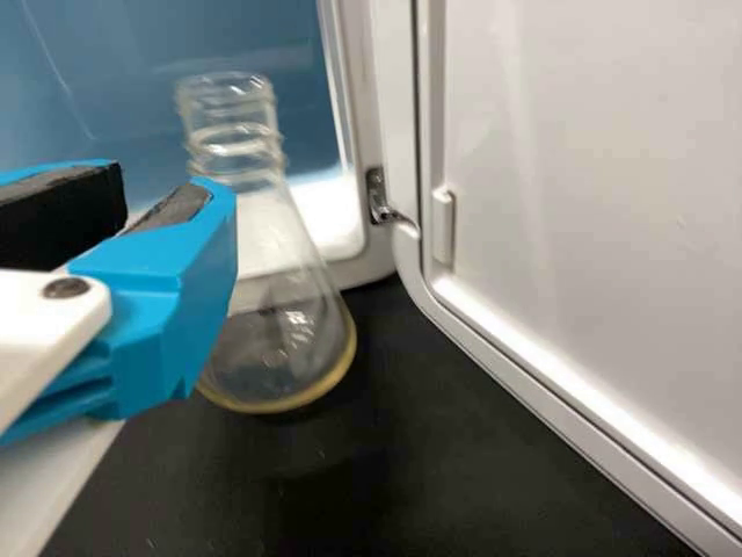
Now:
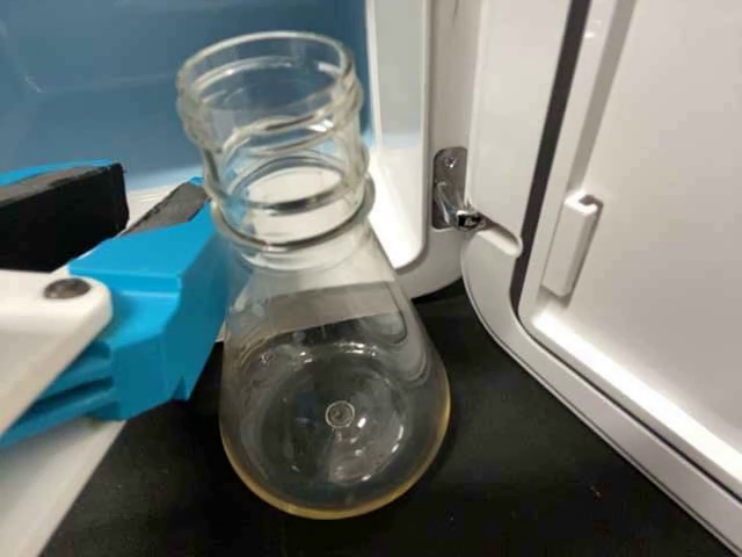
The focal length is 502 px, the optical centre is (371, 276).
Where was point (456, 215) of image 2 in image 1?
[380, 213]
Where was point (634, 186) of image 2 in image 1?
[467, 182]
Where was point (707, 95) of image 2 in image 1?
[485, 123]
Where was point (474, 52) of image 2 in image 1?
[377, 101]
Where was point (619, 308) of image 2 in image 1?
[477, 268]
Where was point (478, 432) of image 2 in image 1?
[397, 368]
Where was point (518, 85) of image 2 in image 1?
[398, 121]
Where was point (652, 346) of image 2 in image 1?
[496, 292]
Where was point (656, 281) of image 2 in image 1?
[490, 245]
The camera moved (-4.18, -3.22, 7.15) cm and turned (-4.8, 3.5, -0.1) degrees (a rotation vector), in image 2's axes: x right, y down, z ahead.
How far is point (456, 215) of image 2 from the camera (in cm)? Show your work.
Match in image 1: (380, 213)
Lens distortion: small
Without the rotation = (380, 213) rotated by (4.8, -3.5, 0.1) degrees = (349, 170)
Parallax in x = 349 − 456 = -107 px
Pixels from centre = 349 − 371 = -22 px
Depth = (focal length × move right − pixels from centre × move ahead) / parallax = (502 × (-4.18) − (-22) × 7.15) / (-107) = (-2098.36 − (-157.3)) / (-107) = -1941.06 / (-107) = 18.1 cm
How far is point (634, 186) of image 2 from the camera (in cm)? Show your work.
Match in image 1: (467, 182)
Lens distortion: small
Without the rotation = (467, 182) rotated by (4.8, -3.5, 0.1) degrees = (437, 139)
Parallax in x = 437 − 634 = -197 px
Pixels from centre = 437 − 371 = 66 px
Depth = (focal length × move right − pixels from centre × move ahead) / parallax = (502 × (-4.18) − 66 × 7.15) / (-197) = (-2098.36 − 471.9) / (-197) = -2570.26 / (-197) = 13.0 cm
